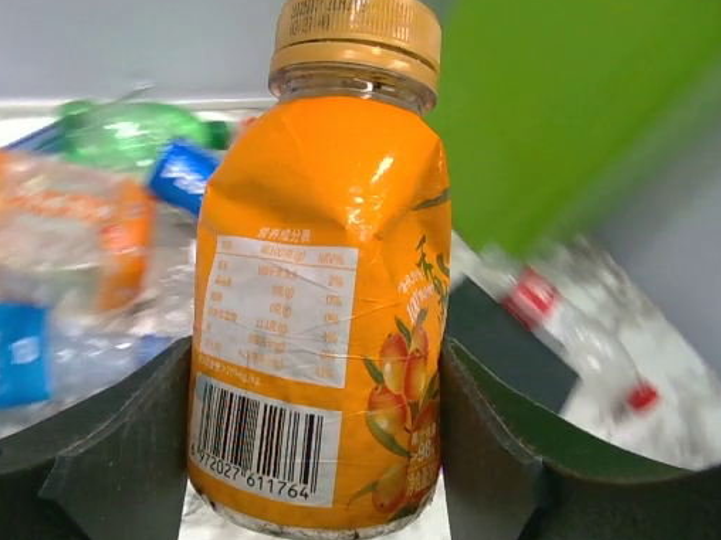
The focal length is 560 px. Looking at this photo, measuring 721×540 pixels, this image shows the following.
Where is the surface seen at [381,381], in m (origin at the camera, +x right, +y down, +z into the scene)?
(0.004, 0.022, 0.107)

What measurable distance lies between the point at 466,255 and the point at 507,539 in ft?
1.935

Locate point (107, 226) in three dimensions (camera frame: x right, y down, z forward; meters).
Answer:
(-0.187, -0.032, 0.404)

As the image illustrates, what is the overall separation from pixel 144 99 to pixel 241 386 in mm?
594

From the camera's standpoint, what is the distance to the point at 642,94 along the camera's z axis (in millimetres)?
475

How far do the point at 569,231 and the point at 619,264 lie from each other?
0.168 m

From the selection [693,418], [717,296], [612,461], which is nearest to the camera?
[612,461]

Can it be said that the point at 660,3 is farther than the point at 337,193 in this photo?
Yes

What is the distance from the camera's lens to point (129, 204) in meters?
0.420

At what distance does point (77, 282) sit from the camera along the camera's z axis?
0.386 meters

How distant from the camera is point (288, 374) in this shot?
104 mm

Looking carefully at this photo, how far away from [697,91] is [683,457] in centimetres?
37.0

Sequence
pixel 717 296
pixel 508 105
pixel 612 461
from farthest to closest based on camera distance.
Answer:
pixel 717 296 → pixel 508 105 → pixel 612 461

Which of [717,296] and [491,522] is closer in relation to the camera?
[491,522]

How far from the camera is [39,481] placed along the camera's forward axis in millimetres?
66

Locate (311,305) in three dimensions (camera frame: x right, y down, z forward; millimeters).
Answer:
(-9, 7, 103)

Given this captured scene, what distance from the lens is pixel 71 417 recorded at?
90 millimetres

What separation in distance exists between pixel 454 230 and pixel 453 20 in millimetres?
233

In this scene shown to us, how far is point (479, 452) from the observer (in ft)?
0.312

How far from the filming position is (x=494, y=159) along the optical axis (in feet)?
1.986

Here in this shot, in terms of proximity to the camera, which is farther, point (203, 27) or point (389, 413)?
point (203, 27)

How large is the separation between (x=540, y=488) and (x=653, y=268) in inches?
31.76

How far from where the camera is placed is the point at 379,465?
10.6cm
